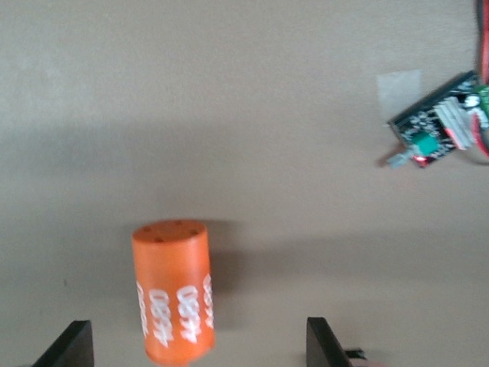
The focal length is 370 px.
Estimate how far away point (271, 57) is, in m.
0.212
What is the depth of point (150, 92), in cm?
22.2
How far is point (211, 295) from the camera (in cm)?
25.2
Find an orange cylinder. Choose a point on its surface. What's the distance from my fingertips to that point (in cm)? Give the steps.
Where the fingertips would meet: pixel (201, 327), depth ≈ 16.4 cm
Orange cylinder: pixel (172, 267), depth ≈ 20.6 cm
Forward = object depth − fingertip depth = 20.6 − 16.4 = 4.2 cm
Right of the fingertips ≈ -1.9 cm
Down from the fingertips ≈ -1.8 cm
Straight-line distance = √(forward² + right² + down²) = √(4.2² + (-1.9)² + (-1.8)²) = 4.9 cm
